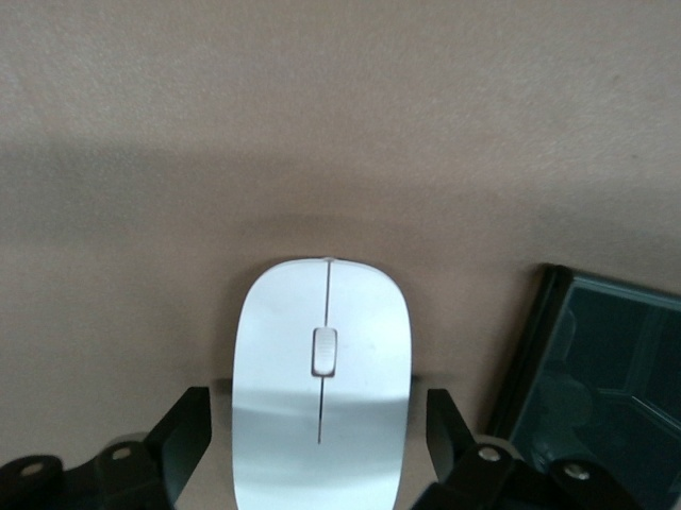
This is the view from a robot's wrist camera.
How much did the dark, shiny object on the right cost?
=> The photo doesn't show what it cost, so I can't tell.
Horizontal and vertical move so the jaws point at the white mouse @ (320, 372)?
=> Move the gripper 4 mm to the right and 32 mm up.
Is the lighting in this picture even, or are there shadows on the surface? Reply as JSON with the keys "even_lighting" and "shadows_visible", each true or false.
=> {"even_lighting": false, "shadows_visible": true}
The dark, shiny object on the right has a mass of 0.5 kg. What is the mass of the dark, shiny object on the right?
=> Its mass is 0.5 kg.
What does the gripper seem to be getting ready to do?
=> Pick up a computer mouse
